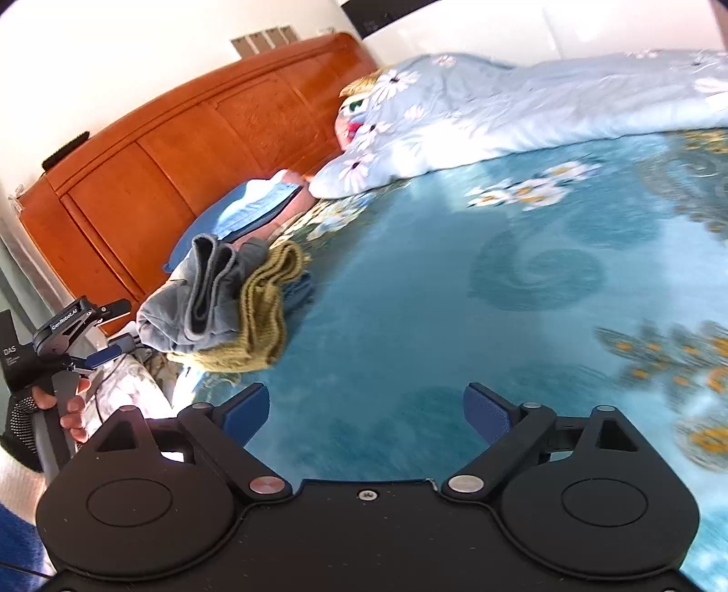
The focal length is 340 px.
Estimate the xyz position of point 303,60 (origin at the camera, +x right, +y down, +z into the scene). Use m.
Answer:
(-0.293, -1.055, 1.178)

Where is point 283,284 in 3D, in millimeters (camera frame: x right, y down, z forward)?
(-129, -29, 494)

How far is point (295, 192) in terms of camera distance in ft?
2.995

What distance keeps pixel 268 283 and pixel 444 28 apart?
1.830 meters

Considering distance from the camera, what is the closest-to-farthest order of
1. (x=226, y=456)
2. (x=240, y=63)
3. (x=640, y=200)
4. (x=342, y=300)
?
(x=226, y=456), (x=640, y=200), (x=342, y=300), (x=240, y=63)

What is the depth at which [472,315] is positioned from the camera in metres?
0.325

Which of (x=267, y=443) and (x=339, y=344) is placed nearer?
(x=267, y=443)

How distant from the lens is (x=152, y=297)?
0.472 metres

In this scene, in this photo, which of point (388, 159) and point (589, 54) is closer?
point (388, 159)

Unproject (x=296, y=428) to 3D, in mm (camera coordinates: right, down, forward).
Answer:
(-75, 126, 325)

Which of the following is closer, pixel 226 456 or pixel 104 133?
pixel 226 456

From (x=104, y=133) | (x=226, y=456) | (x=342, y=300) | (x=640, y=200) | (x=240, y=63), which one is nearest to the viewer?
(x=226, y=456)

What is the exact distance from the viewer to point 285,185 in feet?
2.994

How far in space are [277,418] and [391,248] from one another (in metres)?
0.310

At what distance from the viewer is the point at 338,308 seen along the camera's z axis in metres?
0.463

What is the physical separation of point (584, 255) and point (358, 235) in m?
0.428

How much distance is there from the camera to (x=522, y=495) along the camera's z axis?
5.0 centimetres

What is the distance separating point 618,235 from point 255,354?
18.22 inches

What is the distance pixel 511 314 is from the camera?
0.980 feet

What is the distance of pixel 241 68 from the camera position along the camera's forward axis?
987 mm

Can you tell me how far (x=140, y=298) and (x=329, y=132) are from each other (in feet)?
3.118

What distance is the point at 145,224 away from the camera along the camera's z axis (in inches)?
29.87

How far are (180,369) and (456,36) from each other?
6.412ft
